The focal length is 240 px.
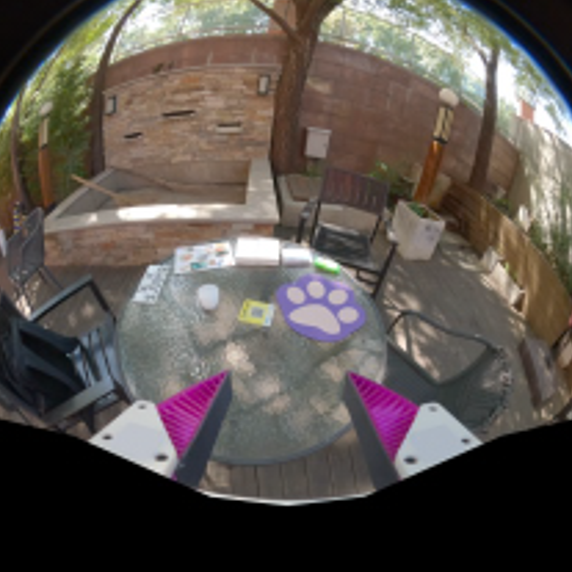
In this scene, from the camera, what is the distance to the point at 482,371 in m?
0.63

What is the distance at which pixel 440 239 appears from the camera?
2.95 meters

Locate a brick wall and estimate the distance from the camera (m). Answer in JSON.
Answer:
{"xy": [214, 103], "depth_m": 2.352}

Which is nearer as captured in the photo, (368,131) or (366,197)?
(366,197)

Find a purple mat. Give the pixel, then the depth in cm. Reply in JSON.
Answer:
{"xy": [324, 310], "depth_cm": 70.3}

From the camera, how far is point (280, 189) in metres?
2.76

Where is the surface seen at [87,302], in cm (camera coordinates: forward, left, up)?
(143.8, 160.8, -13.2)

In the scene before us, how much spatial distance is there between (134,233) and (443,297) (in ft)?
9.18

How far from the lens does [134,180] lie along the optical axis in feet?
9.37

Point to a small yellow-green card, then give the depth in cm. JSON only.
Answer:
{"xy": [258, 313], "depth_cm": 66.9}

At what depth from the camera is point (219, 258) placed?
0.83 m

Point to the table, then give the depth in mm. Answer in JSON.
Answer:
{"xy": [186, 352], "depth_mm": 548}

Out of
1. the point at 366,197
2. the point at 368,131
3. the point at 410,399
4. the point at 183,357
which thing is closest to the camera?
the point at 183,357

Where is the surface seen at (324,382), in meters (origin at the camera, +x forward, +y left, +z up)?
(0.533, -0.091, -0.227)

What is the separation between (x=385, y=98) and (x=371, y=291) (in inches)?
123.51

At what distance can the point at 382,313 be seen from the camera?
5.708 feet

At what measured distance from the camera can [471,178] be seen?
2913 millimetres

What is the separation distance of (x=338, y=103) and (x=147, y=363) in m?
3.76

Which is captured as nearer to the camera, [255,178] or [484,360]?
[484,360]

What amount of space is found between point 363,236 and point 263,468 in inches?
63.93

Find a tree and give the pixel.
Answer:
(302, 62)

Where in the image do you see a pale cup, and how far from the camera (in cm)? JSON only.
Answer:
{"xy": [208, 294], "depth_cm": 66.6}

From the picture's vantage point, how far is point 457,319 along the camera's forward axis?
5.835 feet
